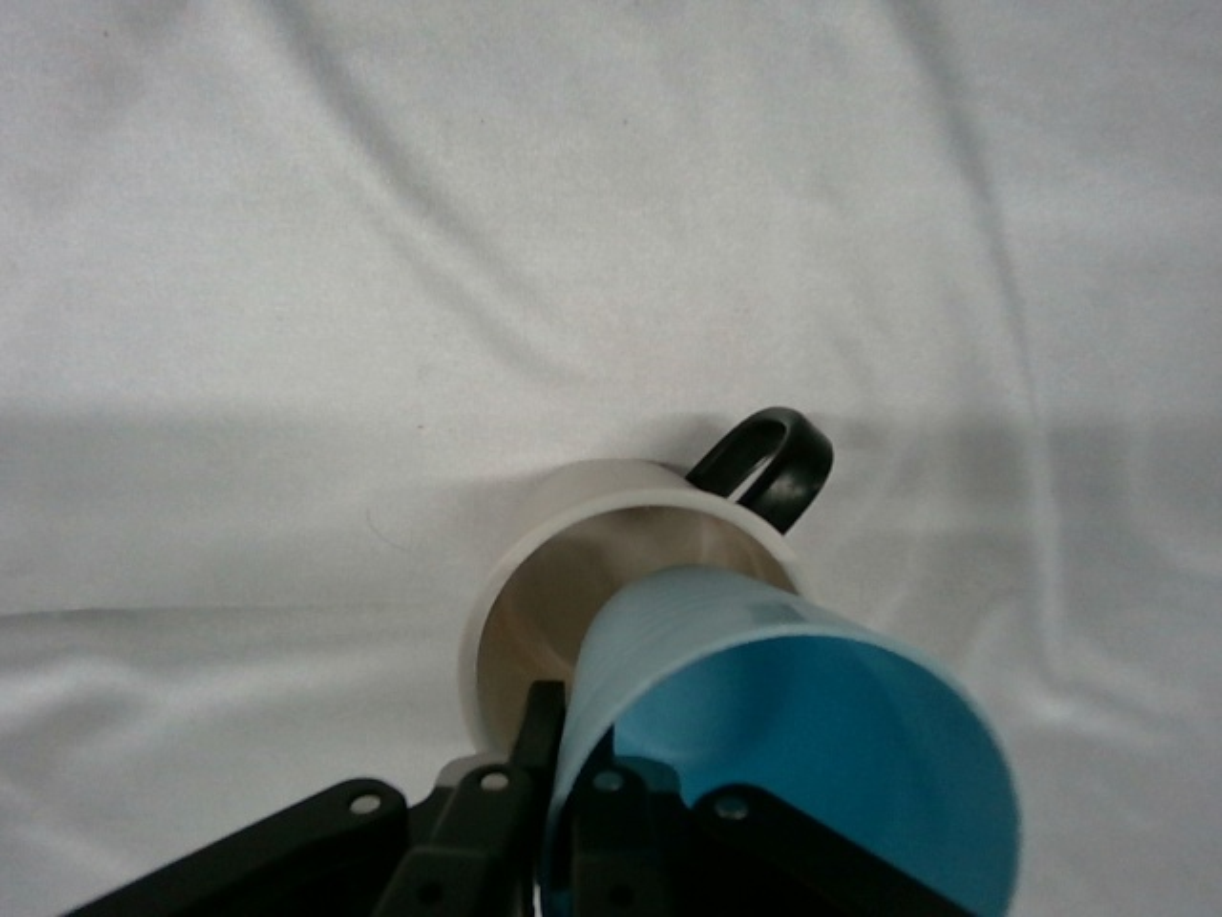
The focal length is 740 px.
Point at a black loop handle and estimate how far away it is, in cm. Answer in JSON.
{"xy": [778, 438], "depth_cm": 22.0}
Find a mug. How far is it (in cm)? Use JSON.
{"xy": [579, 554], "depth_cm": 25.9}
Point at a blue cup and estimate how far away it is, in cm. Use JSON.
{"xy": [728, 679], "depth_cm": 20.7}
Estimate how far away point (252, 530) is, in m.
0.26
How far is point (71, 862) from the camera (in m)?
0.27
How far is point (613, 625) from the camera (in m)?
0.18
